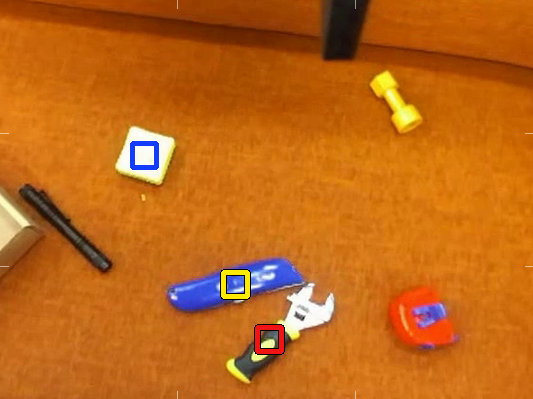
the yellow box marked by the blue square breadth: 5.7 cm
